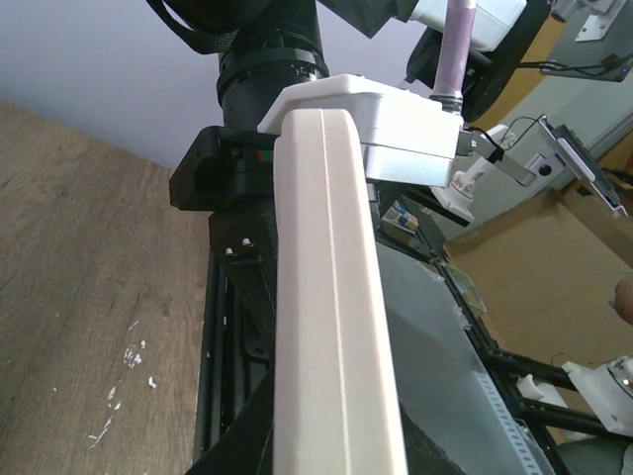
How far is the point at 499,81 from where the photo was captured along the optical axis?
386 mm

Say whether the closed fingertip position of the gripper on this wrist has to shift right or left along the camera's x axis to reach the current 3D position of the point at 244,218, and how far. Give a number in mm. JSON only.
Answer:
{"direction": "left", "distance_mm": 33}

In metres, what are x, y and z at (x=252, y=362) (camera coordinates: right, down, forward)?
(-0.079, 0.142, 0.451)

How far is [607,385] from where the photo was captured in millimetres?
826

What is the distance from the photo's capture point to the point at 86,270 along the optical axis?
0.42 meters

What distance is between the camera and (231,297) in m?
0.51

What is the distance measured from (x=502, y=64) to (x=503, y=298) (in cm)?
326.1

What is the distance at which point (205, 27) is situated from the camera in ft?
0.56

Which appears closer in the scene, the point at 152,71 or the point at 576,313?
the point at 152,71

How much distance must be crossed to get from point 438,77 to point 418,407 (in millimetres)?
517

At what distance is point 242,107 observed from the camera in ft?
0.60

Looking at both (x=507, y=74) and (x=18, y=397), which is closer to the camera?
(x=18, y=397)

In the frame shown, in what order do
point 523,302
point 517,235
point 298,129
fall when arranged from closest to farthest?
point 298,129
point 523,302
point 517,235

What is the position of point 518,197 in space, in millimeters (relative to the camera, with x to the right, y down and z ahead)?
(1832, -402, 3559)

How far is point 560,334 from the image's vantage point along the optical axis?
9.198 ft

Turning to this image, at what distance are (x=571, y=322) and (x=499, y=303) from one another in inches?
21.66

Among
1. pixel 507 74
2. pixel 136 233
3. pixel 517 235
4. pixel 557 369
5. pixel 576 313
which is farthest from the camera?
pixel 517 235

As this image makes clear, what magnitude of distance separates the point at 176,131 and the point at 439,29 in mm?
521

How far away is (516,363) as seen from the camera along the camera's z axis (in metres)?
0.78

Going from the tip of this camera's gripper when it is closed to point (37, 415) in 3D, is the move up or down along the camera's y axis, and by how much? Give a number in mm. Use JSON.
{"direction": "down", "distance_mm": 102}

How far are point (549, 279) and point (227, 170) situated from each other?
11.448 ft

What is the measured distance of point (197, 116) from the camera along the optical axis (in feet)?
2.21

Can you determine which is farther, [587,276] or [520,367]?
[587,276]

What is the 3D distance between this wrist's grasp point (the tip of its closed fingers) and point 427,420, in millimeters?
520

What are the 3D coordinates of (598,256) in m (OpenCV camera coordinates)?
(2.132, 0.122, 2.934)

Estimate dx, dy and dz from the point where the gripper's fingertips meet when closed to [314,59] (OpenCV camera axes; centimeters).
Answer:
(-0.4, -12.6, 9.9)

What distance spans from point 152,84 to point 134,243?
297 millimetres
